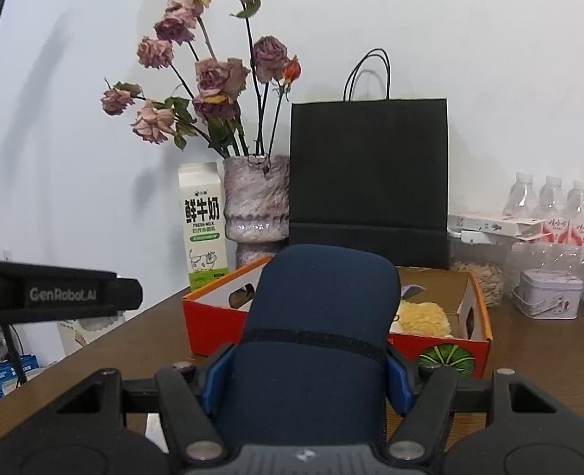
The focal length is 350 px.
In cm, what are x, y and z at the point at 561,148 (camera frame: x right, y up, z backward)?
(49.7, 18.2, -48.4)

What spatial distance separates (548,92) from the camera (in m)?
0.473

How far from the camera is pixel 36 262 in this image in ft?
3.429

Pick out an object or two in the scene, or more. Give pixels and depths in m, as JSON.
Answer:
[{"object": "navy roll", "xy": [320, 337], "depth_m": 0.113}]

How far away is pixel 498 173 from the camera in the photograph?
541 millimetres

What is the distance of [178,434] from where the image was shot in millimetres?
58

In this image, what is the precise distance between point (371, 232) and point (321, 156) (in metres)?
0.145

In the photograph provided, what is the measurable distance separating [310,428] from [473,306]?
0.347 m

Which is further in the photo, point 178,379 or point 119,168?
point 119,168

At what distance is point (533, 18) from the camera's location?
1.469 feet

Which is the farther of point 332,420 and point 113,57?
point 113,57

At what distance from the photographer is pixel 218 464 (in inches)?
1.96

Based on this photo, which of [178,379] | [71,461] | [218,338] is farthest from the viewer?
[218,338]

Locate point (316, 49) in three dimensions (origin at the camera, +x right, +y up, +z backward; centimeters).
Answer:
(4.5, 37.3, -61.1)

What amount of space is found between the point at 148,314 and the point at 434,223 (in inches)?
18.47

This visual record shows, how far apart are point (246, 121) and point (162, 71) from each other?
28.9 centimetres

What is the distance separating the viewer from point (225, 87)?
47.1 centimetres

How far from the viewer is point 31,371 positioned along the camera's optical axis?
1.007m
